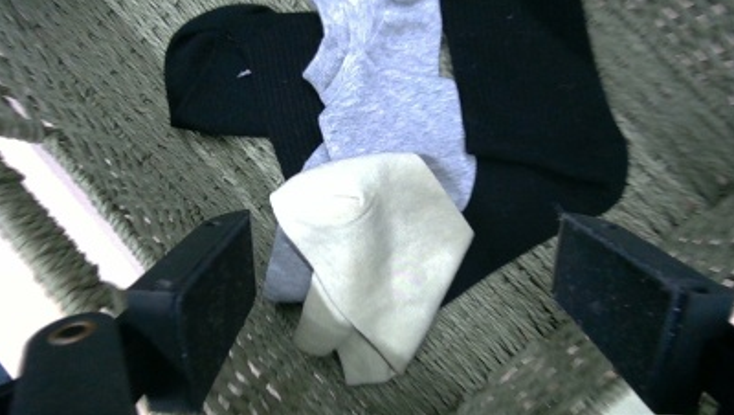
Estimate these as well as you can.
How do point (674, 408) and the cream sock seen at (377, 256) compare, which is closer to the camera?
Between the cream sock seen at (377, 256) and point (674, 408), the nearer to the camera turns out to be point (674, 408).

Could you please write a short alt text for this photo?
Black, grey and cream socks lie in a pile on a woven surface between two dark gripper jaws.

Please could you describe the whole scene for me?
A small pile of socks rests on a greyish-green woven surface, with a cream one on top of grey and black ones. Dark gripper jaws come in from the left and right edges. A bright, pale area is visible beyond the woven material on the left.

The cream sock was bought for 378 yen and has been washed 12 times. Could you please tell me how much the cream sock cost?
The cream sock cost 378 yen.

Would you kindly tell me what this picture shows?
The picture shows a gripper's view of several socks in black, grey and cream heaped on a coarse woven surface.

